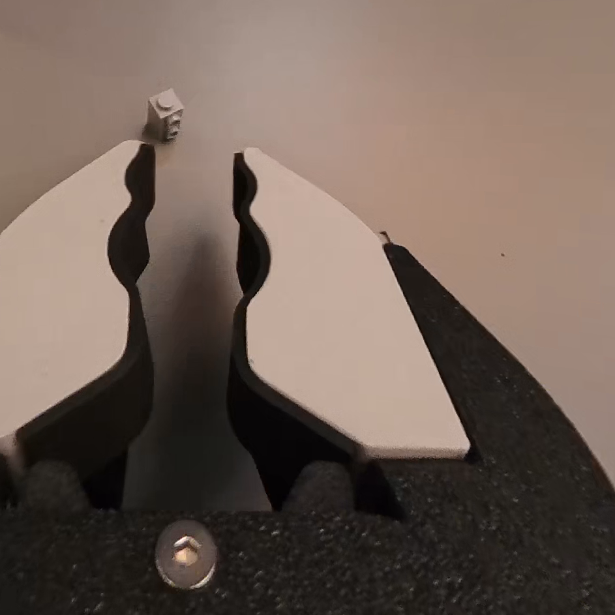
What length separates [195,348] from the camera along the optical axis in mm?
155

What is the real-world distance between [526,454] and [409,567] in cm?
2.4

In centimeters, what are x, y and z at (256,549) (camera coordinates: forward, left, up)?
(5.6, 0.6, -2.2)

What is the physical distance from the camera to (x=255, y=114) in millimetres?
169

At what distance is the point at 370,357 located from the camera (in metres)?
0.080

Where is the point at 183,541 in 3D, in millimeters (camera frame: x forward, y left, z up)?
(56, 13, -22)

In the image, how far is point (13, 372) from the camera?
2.65 inches

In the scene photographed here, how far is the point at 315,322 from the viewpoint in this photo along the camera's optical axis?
83 mm

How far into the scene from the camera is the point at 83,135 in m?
0.150

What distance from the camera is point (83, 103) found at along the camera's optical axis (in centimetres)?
15.1

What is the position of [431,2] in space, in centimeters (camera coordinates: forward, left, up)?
(19.7, -4.7, 11.8)

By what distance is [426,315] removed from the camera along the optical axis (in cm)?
8.8

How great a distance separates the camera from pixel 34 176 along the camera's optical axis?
0.144 metres
